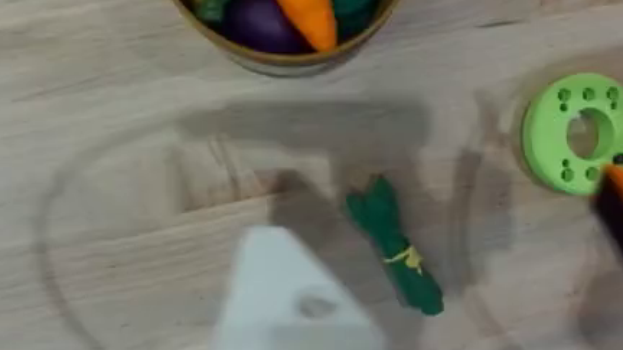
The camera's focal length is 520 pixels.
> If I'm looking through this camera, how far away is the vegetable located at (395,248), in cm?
37.2
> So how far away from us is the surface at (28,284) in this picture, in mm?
361
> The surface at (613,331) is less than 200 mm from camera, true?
No.
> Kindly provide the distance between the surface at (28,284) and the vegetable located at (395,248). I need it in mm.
245
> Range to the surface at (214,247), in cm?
37.1
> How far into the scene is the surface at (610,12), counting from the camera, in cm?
40.9
